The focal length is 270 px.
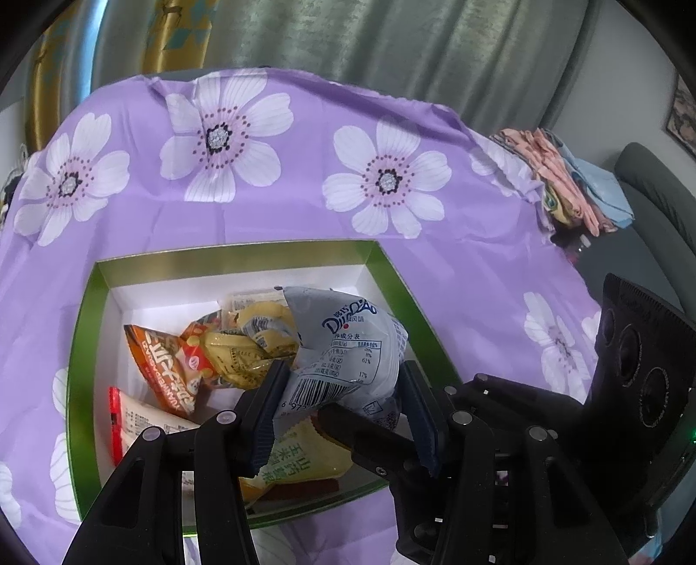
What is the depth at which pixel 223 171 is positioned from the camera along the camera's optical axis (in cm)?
35.4

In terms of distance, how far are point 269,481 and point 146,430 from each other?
0.10 m

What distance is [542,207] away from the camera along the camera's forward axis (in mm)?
519

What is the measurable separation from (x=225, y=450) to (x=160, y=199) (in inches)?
16.35

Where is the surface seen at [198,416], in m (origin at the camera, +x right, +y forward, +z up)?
(-0.113, 0.169, -0.092)

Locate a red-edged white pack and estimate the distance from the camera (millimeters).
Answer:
[139,417], 120 millimeters

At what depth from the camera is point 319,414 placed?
106 millimetres

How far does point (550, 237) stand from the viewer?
0.61 metres

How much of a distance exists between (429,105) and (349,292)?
0.36m

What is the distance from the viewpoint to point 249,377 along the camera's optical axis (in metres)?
0.16

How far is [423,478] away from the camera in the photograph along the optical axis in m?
0.08

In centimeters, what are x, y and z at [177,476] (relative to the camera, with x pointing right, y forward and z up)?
(-5.4, 5.9, -5.8)

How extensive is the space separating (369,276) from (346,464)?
18.8 centimetres

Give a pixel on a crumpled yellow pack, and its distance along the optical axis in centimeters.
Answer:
(244,352), 16.3 centimeters

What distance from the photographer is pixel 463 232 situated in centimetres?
46.2

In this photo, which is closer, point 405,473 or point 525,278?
point 405,473

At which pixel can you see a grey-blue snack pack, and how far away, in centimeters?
(348, 343), 10.5 centimeters

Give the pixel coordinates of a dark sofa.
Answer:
(653, 187)

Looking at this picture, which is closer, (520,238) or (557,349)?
(557,349)

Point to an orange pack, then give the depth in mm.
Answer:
[165,365], 146 mm

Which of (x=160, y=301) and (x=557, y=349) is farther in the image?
(x=557, y=349)

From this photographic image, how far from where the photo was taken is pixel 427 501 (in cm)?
6.8
